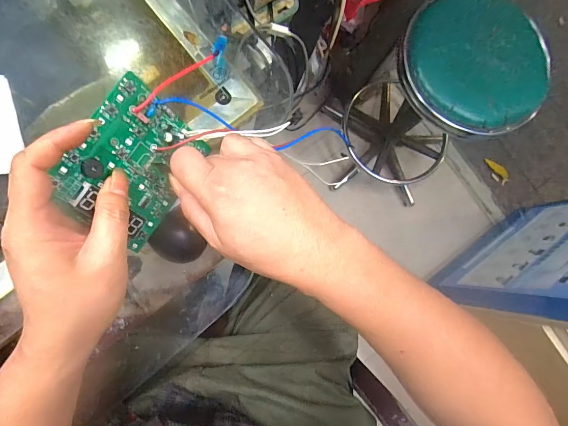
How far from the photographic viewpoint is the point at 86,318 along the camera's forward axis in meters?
0.220

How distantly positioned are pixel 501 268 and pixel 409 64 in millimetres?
633

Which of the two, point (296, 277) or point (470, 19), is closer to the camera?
point (296, 277)

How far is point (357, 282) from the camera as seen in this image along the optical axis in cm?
24.3

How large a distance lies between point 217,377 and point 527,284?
30.75 inches

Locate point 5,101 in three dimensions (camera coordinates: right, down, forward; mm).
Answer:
(-241, -96, 289)

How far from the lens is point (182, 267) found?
0.411 metres

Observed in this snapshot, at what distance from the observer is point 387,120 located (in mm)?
1320

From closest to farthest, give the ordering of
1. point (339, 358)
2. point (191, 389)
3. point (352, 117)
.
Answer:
1. point (191, 389)
2. point (339, 358)
3. point (352, 117)

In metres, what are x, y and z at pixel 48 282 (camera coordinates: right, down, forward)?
(-0.147, 0.043, 0.205)

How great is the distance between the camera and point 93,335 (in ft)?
0.755

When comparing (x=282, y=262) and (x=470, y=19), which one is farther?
(x=470, y=19)

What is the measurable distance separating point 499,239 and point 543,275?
0.462 m

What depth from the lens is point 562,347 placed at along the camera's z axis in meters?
0.719

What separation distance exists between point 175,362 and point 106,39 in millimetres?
451

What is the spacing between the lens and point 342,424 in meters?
0.468

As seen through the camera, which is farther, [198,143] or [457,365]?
[198,143]

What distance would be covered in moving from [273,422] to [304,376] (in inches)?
2.81

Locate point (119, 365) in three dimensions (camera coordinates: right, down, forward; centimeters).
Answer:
(-19.1, 17.6, 38.3)

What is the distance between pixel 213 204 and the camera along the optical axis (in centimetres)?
23.6

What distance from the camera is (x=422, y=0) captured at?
785mm

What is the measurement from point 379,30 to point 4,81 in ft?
2.989

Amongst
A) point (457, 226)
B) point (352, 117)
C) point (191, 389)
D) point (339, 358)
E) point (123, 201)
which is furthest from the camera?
point (457, 226)
